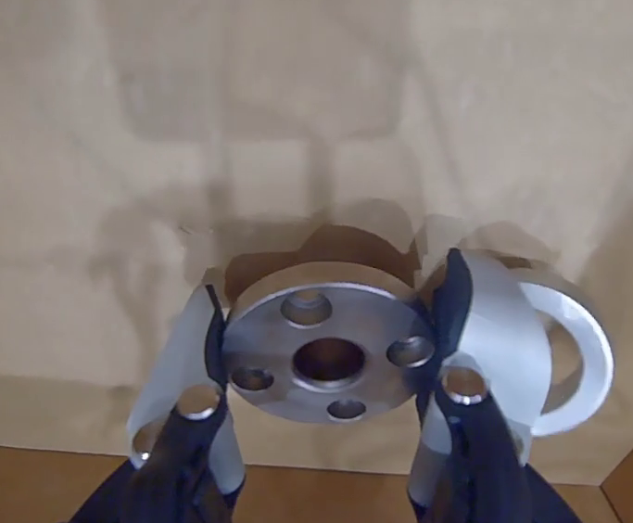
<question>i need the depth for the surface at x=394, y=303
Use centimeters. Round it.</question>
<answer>10 centimeters.</answer>
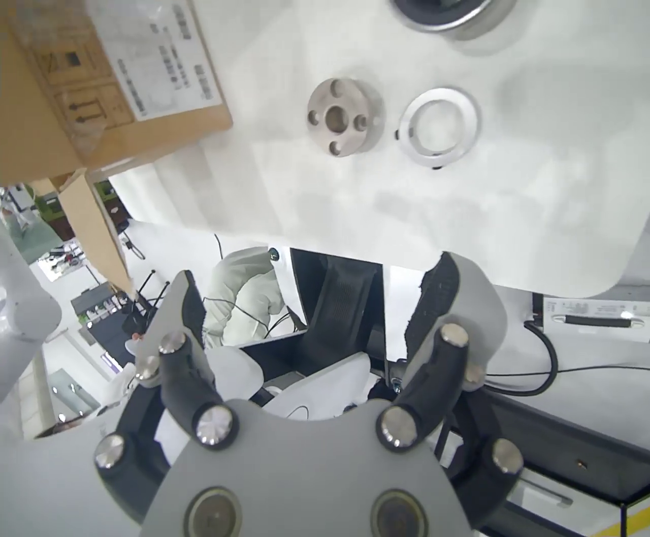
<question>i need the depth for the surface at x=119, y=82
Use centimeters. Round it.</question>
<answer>19 centimeters.</answer>
